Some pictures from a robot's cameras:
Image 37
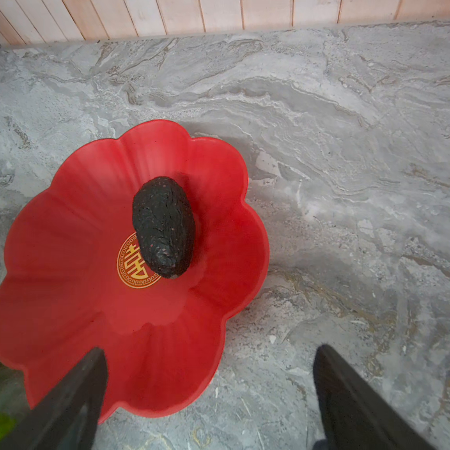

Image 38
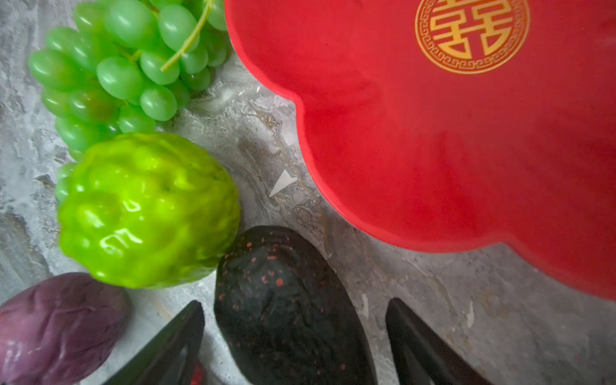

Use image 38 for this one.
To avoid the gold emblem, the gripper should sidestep left.
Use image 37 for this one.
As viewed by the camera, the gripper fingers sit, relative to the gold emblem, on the right.
